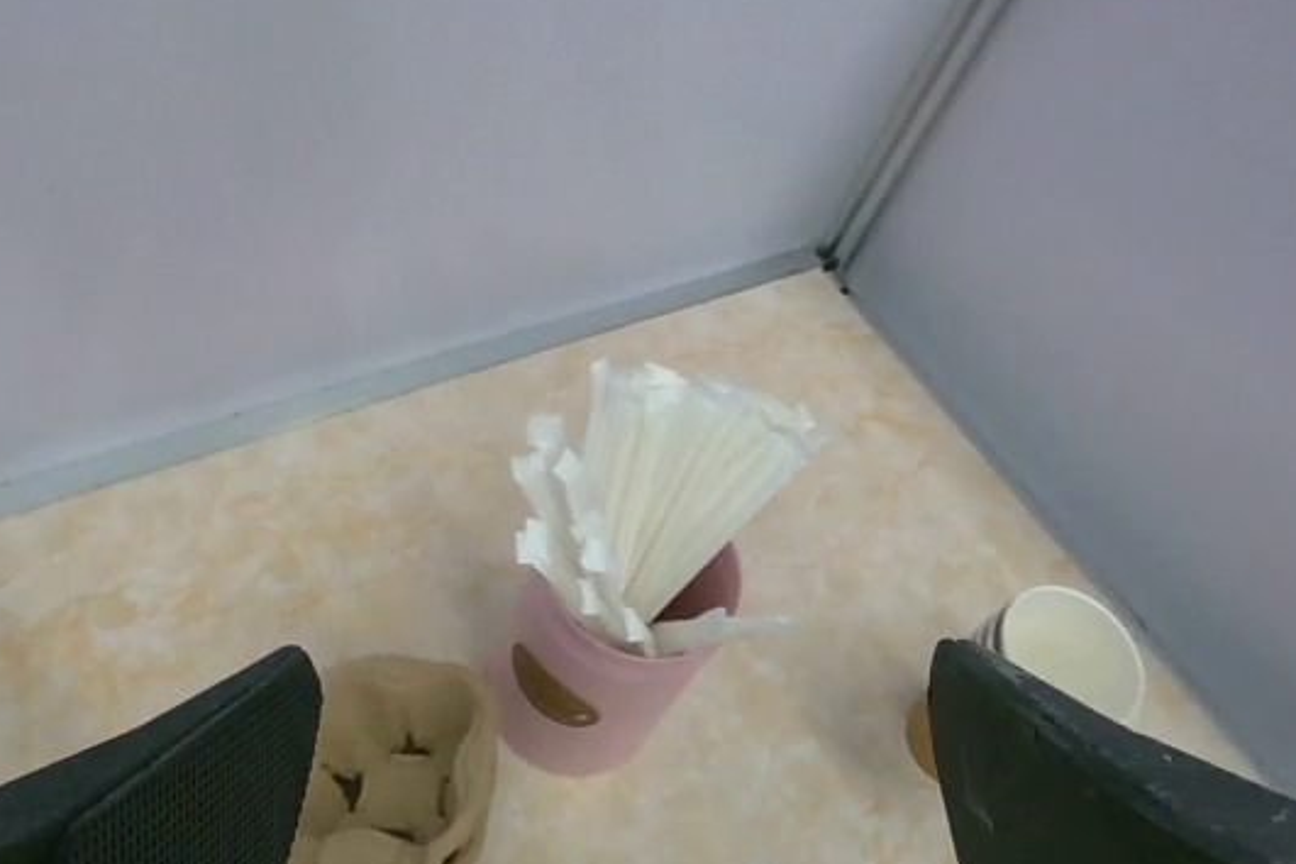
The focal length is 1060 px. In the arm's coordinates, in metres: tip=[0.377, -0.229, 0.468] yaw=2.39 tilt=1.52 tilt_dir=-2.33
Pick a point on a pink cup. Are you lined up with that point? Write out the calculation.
Pink cup: at (586, 694)
Going straight down, the gripper lands: below the image
Offset right in the image ≈ 0.071 m
Offset up in the image ≈ 0.179 m
Image right, in the arm's axes = (cos(yaw), sin(yaw)) = (cos(2.39), sin(2.39)) = (-0.731, 0.683)
Image up, in the arm's axes = (-sin(yaw), cos(yaw)) = (-0.683, -0.731)
Move = offset right * image right + offset up * image up = 0.071 * (-0.731, 0.683) + 0.179 * (-0.683, -0.731) = (-0.174, -0.082) m
Goal = tip + move = (0.377, -0.229) + (-0.174, -0.082) = (0.203, -0.311) m
Distance to move = sqrt((-0.174)^2 + (-0.082)^2) = 0.192 m
Lined up (within 0.02 m)? 0.192 >= 0.02, so no
